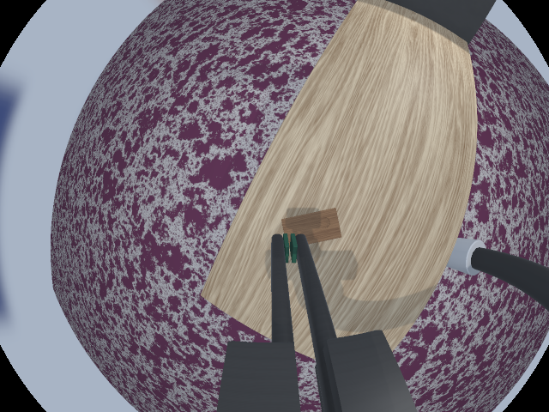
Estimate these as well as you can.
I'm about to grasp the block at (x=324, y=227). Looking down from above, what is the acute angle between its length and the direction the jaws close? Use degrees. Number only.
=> 12
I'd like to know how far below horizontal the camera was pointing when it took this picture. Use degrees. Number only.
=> 77
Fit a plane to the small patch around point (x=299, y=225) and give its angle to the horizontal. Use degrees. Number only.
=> 0
